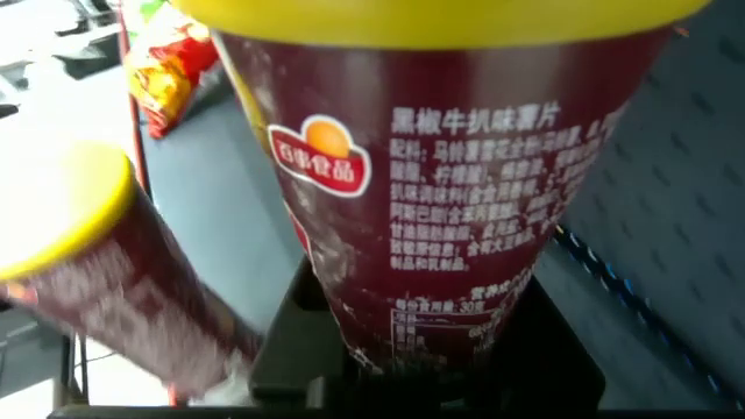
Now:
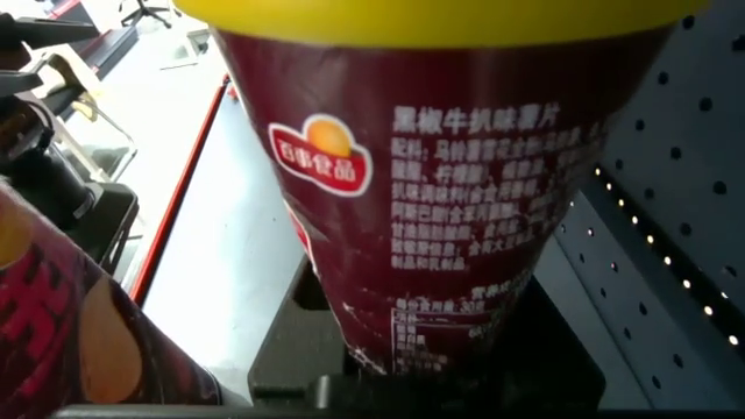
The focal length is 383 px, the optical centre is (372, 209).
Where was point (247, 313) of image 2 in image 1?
[263, 287]
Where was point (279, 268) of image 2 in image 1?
[272, 253]
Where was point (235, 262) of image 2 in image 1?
[238, 260]
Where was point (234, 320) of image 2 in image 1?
[257, 294]
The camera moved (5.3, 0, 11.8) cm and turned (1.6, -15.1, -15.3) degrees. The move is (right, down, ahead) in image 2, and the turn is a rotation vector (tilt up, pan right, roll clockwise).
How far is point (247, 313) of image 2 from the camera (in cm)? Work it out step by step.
Same point in image 1: (263, 287)
Lens distortion: small
Corrected for the turn = (263, 287) rotated by (-1.6, 15.1, 15.3) degrees = (348, 277)
Parallax in x = 348 - 247 = 101 px
Pixels from centre = 348 - 372 = -24 px
Depth = (focal length * move right - pixels from centre * move ahead) / parallax = (383 * 5.3 - (-24) * 11.8) / 101 = (2029.9 - (-283.2)) / 101 = 2313.1 / 101 = 22.9 cm
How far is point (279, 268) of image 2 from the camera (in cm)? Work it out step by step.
Same point in image 1: (272, 253)
Lens distortion: small
Corrected for the turn = (272, 253) rotated by (-1.6, 15.1, 15.3) degrees = (365, 248)
Parallax in x = 365 - 279 = 86 px
Pixels from centre = 365 - 372 = -7 px
Depth = (focal length * move right - pixels from centre * move ahead) / parallax = (383 * 5.3 - (-7) * 11.8) / 86 = (2029.9 - (-82.6)) / 86 = 2112.5 / 86 = 24.6 cm
